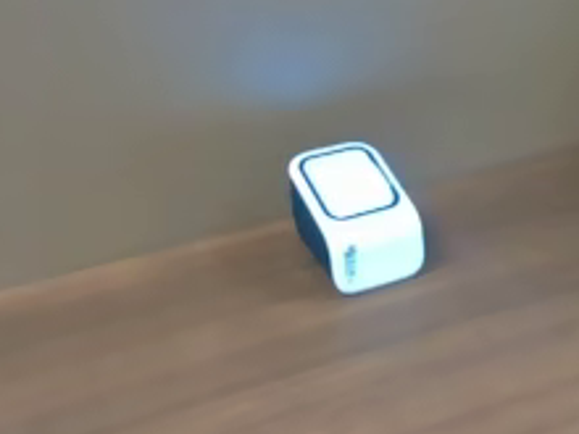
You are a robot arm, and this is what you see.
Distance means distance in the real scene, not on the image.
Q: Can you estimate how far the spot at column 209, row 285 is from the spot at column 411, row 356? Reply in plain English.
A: Around 8.0 in.
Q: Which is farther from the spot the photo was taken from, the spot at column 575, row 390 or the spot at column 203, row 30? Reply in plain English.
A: The spot at column 203, row 30.
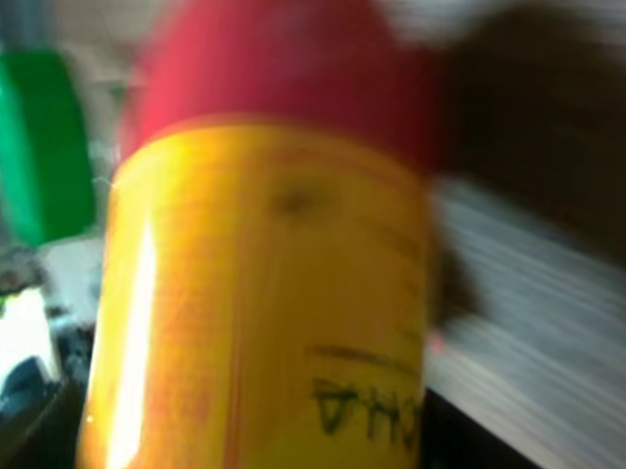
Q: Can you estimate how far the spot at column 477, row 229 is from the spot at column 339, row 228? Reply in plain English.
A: Around 2.4 in.
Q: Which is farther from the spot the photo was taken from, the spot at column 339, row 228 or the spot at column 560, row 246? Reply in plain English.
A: The spot at column 560, row 246.
